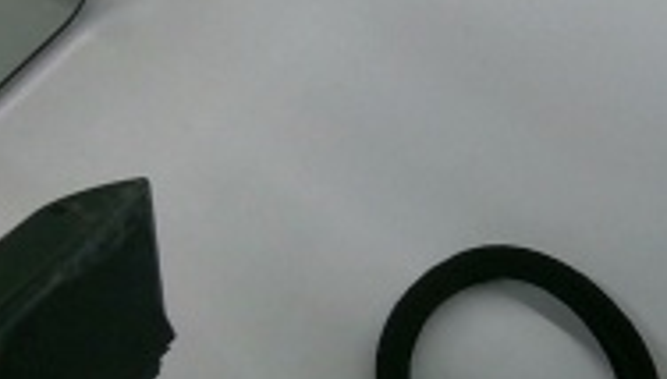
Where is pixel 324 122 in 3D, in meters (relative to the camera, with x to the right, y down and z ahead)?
(-0.001, -0.013, 0.151)

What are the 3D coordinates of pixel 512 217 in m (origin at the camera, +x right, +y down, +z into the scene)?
(0.033, 0.005, 0.137)

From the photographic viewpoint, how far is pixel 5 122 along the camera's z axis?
16.3 cm

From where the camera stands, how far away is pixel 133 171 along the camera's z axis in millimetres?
154

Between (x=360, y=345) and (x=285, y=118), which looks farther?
(x=285, y=118)

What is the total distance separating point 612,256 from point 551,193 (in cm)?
1.6

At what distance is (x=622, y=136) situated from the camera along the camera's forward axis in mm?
140

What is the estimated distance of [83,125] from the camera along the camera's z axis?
160 millimetres

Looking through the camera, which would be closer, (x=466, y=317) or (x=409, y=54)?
(x=466, y=317)

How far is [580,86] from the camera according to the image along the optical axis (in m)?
0.145

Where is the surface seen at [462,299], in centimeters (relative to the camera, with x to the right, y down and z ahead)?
(2.3, 1.9, 13.2)

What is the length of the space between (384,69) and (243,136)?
0.101 ft

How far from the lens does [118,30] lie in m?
0.168

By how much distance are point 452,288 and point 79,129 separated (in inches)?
3.20

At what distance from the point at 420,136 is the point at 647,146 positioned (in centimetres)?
4.3

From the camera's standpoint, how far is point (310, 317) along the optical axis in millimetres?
136

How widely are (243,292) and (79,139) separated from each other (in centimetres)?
4.7

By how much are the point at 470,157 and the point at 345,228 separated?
2.7 centimetres

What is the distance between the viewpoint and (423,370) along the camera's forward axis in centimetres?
12.9

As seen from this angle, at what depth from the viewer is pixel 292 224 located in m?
0.144

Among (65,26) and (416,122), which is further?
(65,26)
